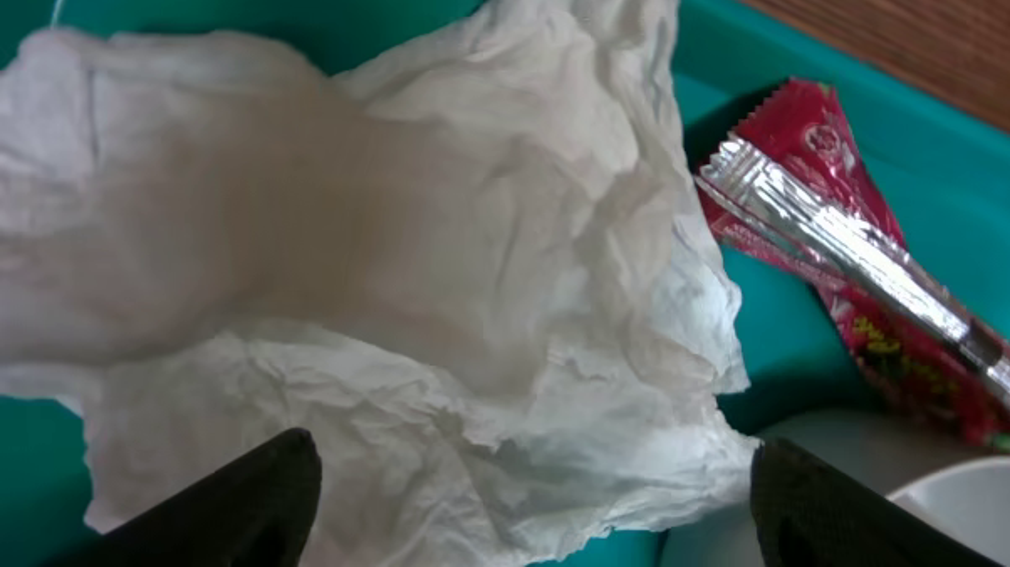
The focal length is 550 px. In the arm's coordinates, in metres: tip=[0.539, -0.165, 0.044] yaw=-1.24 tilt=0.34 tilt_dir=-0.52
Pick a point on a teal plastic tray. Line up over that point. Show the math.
Teal plastic tray: pixel (978, 192)
Going straight down, the gripper lands at: (514, 417)
Gap right in the picture ≈ 0.143 m
Gap up in the picture ≈ 0.041 m
Picture right, in the arm's axes = (cos(yaw), sin(yaw)) = (cos(-1.24), sin(-1.24)) = (0.325, -0.946)
Picture up, in the arm's axes = (-sin(yaw), cos(yaw)) = (0.946, 0.325)
Move = gap right × picture right + gap up × picture up = 0.143 × (0.325, -0.946) + 0.041 × (0.946, 0.325) = (0.085, -0.122) m
Goal = tip + move = (0.539, -0.165) + (0.085, -0.122) = (0.624, -0.287) m
Distance to move = √(0.085² + (-0.122)²) = 0.149 m
Already lined up (within 0.02 m)? 0.149 ≥ 0.02, so no
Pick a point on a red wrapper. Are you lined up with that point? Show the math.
Red wrapper: pixel (796, 128)
Going straight down, the gripper lands at: (514, 417)
Gap right in the picture ≈ 0.064 m
Gap up in the picture ≈ 0.057 m
Picture right, in the arm's axes = (cos(yaw), sin(yaw)) = (cos(-1.24), sin(-1.24)) = (0.325, -0.946)
Picture up, in the arm's axes = (-sin(yaw), cos(yaw)) = (0.946, 0.325)
Move = gap right × picture right + gap up × picture up = 0.064 × (0.325, -0.946) + 0.057 × (0.946, 0.325) = (0.075, -0.042) m
Goal = tip + move = (0.539, -0.165) + (0.075, -0.042) = (0.614, -0.207) m
Distance to move = √(0.075² + (-0.042)²) = 0.086 m
Lined up (within 0.02 m)? 0.086 ≥ 0.02, so no
